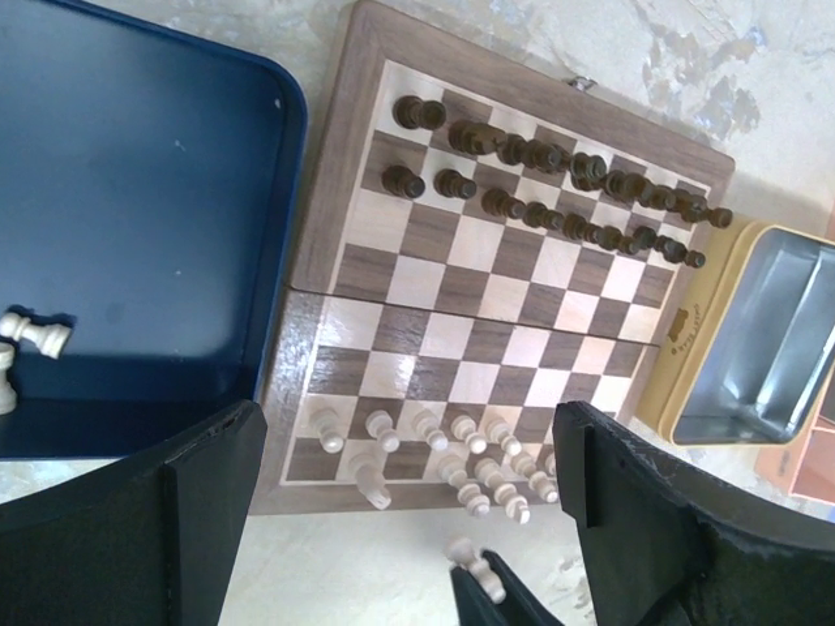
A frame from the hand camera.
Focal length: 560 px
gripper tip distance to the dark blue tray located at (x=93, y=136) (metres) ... 0.210
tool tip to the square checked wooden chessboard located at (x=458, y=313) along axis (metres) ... 0.149
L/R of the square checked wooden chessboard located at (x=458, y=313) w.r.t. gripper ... right
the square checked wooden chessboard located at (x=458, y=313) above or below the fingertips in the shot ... above
